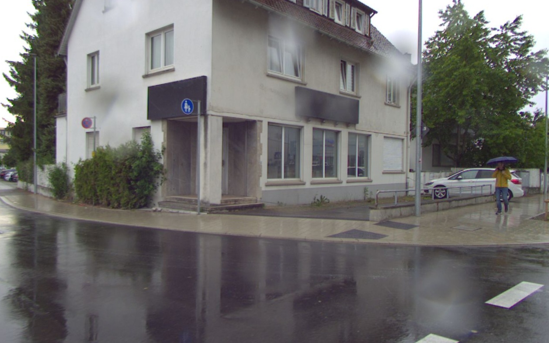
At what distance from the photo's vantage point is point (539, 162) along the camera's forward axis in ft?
101

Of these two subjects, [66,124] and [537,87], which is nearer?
[66,124]

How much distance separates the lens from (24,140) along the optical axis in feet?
87.8

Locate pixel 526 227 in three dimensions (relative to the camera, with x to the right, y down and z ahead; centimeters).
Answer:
(644, 140, 1219)

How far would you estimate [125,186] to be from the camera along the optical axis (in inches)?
556

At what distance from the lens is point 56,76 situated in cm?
2331

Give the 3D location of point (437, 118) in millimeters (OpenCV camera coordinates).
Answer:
(9816, -3151, 28043)

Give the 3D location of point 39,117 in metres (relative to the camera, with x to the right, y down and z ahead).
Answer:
(-13.61, -3.01, 23.67)

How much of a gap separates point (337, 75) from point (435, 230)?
8.81 meters

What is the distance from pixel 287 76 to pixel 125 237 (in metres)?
7.74

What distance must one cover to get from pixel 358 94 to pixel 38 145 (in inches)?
736

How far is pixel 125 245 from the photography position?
13980 mm

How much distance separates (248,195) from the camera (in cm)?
1441

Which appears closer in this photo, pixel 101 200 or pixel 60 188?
pixel 101 200

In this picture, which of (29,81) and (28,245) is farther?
(29,81)

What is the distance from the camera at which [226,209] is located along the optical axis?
503 inches

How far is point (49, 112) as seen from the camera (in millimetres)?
23461

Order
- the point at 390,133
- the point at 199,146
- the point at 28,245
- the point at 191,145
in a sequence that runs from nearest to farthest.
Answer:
1. the point at 28,245
2. the point at 199,146
3. the point at 191,145
4. the point at 390,133

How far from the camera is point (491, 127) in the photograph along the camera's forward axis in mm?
27399

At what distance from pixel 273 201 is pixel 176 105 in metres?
4.53

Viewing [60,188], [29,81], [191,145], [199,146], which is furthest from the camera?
[29,81]

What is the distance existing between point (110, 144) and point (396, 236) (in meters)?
11.1

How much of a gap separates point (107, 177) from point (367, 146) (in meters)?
12.0
